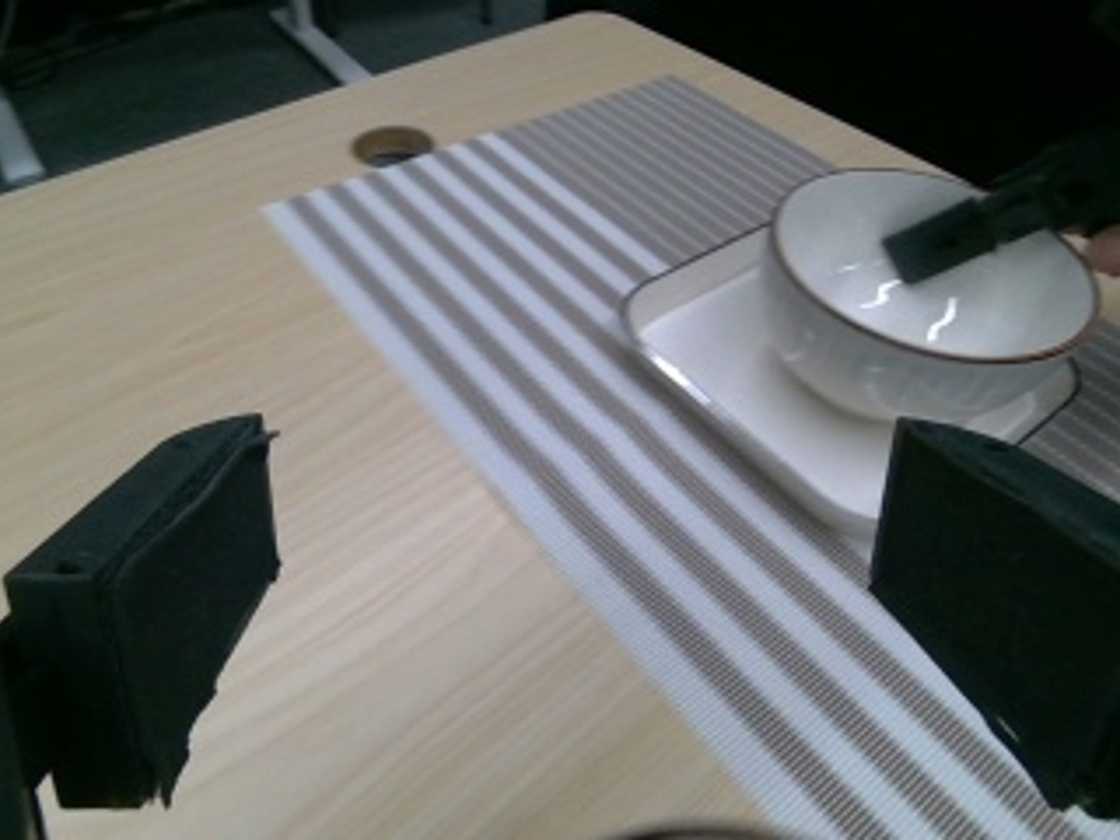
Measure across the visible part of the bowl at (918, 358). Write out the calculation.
Physical size ≈ 11.1 cm
Opposite edges: (767, 288), (1098, 307)
Apparent size = √((1098 − 767)² + (307 − 288)²) = 332 px
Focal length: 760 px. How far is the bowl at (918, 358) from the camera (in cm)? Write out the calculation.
Depth = focal length × physical size ÷ apparent size = 760 × 11.1 ÷ 332 = 25.4 cm
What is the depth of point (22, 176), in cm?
147.3
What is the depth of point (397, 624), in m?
0.253
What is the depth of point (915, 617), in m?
0.090
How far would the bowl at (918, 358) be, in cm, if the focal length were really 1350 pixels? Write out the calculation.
Depth = focal length × physical size ÷ apparent size = 1350 × 11.1 ÷ 332 = 45.1 cm
